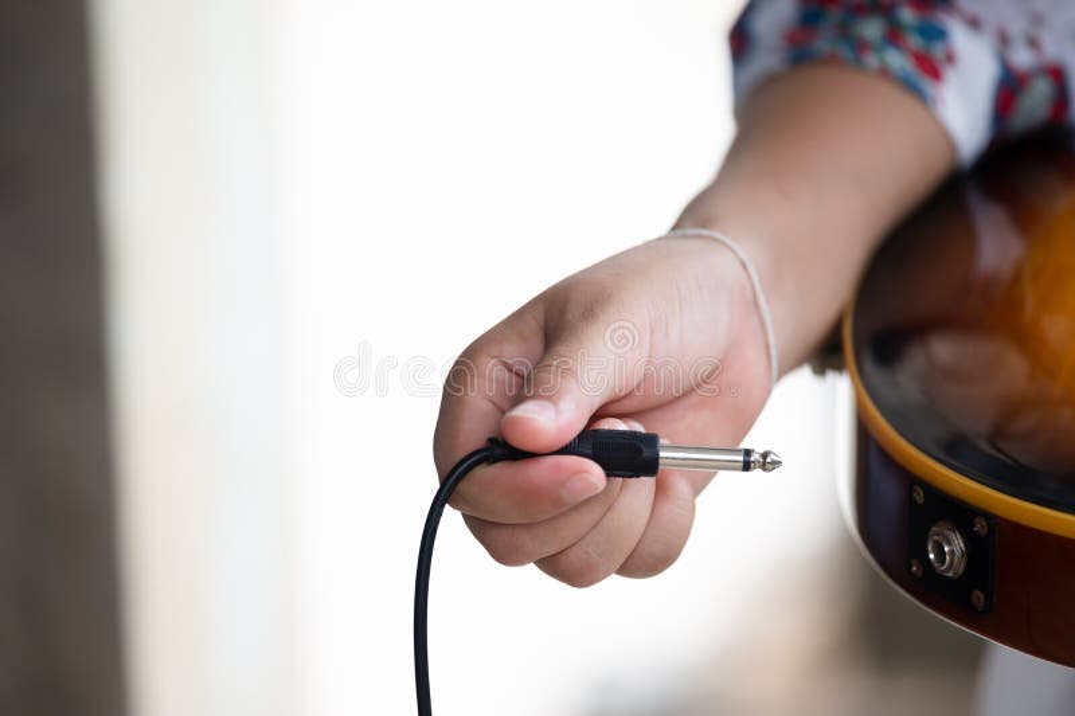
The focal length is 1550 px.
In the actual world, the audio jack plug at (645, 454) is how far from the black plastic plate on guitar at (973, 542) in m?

0.091 m

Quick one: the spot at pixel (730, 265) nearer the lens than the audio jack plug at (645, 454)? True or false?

false

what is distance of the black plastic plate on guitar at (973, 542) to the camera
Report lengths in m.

0.413 m

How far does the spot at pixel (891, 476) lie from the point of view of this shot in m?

0.445 m

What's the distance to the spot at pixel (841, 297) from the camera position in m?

0.538 m

